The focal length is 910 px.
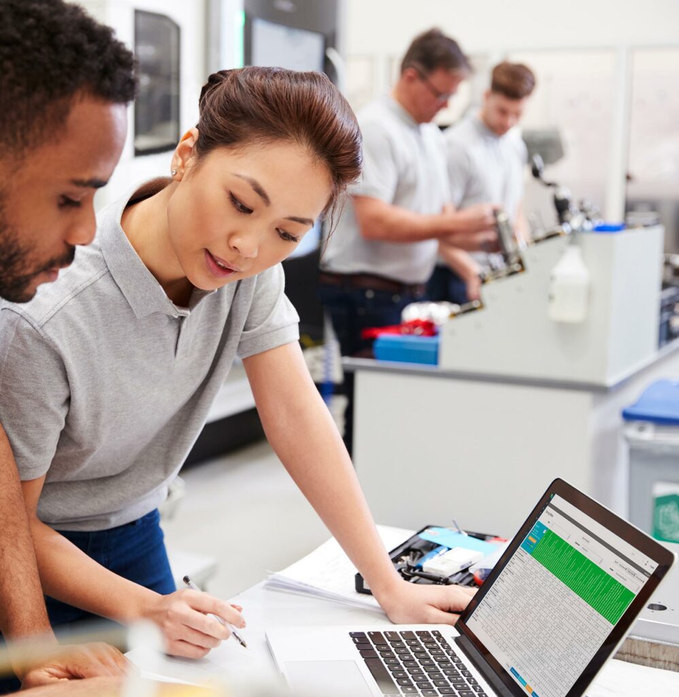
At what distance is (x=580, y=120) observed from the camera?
17.8 feet

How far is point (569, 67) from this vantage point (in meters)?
5.41

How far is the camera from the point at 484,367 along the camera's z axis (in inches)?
101

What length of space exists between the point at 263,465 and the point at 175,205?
9.76ft

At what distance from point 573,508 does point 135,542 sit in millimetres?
718

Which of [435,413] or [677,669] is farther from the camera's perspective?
[435,413]

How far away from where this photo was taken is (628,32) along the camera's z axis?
536 centimetres

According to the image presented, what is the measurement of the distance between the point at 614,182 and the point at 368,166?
289 cm

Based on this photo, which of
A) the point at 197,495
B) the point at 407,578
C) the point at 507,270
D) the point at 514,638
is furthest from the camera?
the point at 197,495

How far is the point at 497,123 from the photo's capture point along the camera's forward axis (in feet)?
12.3

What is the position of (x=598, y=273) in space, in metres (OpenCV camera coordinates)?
(0.69, -0.20, 2.43)

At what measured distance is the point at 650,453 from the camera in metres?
2.36

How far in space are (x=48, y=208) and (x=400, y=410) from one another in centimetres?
192

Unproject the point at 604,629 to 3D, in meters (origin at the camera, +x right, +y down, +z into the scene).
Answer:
(0.26, 0.27, 0.90)

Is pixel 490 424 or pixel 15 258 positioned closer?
pixel 15 258

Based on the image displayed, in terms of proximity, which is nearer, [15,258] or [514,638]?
[15,258]

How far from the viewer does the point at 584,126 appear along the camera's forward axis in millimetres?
5430

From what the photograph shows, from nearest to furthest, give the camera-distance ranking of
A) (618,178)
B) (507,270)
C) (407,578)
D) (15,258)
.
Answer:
(15,258) < (407,578) < (507,270) < (618,178)

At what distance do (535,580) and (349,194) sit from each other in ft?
1.90

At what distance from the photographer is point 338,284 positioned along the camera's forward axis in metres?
3.28

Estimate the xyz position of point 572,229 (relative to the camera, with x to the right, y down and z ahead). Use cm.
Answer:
(62, -32, 244)

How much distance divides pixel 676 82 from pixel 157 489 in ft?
15.8

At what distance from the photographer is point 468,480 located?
2576 mm
